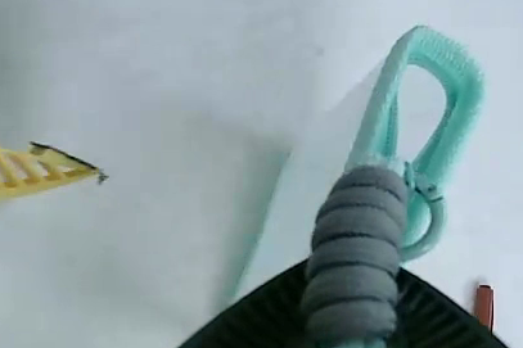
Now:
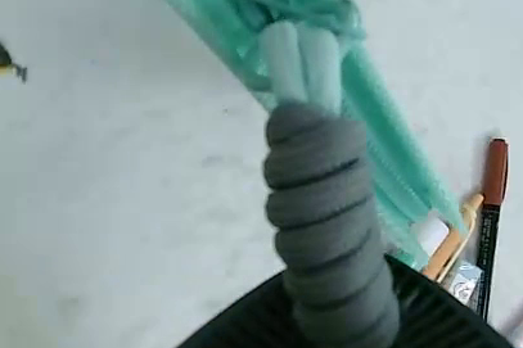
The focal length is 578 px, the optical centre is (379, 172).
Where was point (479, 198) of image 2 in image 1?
hidden
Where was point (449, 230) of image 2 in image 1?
out of view
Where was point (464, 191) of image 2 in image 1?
hidden
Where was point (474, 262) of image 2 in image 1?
out of view
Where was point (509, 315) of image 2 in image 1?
out of view
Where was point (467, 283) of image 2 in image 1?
out of view
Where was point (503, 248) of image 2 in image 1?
out of view
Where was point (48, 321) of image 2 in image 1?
out of view
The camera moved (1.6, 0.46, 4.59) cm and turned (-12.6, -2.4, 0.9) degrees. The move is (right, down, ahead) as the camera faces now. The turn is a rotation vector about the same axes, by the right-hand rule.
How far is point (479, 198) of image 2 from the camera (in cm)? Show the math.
Match in image 1: hidden, so can't triangulate
Depth by eye ≈ 34.7 cm
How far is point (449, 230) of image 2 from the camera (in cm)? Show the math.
Match in image 1: out of view, so can't triangulate
Depth by eye ≈ 33.3 cm
